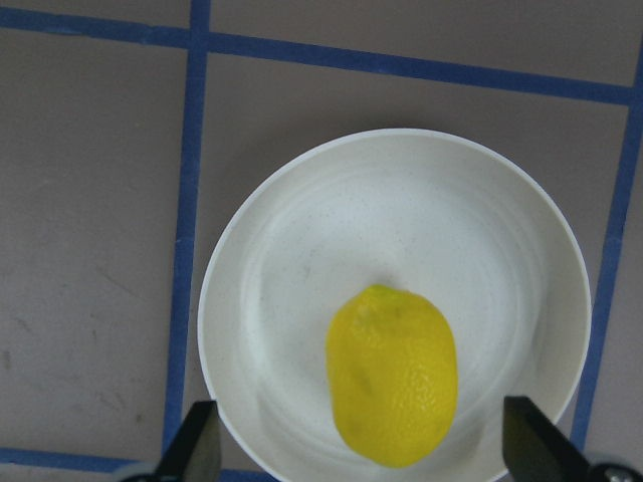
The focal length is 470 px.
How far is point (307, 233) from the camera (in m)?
0.247
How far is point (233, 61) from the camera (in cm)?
23.7
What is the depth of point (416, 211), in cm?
24.8
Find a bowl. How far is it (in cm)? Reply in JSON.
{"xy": [425, 213], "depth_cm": 24.8}
